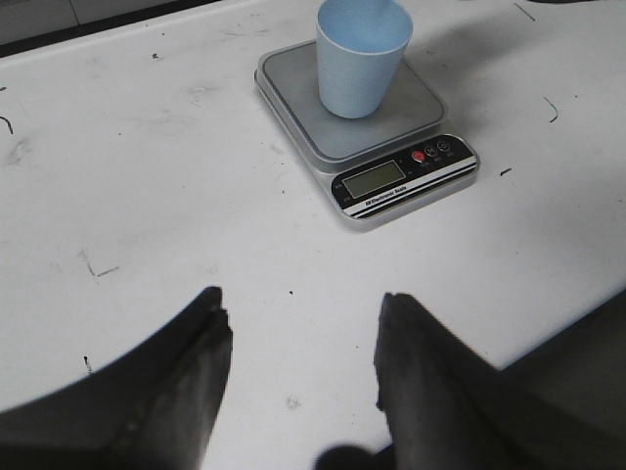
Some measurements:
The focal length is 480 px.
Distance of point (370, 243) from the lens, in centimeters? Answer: about 40.6 cm
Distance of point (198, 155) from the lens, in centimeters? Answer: about 44.3 cm
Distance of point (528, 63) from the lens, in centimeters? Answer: about 54.9 cm
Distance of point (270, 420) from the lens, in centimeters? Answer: about 32.6 cm
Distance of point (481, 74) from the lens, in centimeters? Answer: about 53.2 cm
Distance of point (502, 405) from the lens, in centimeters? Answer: about 7.3 cm
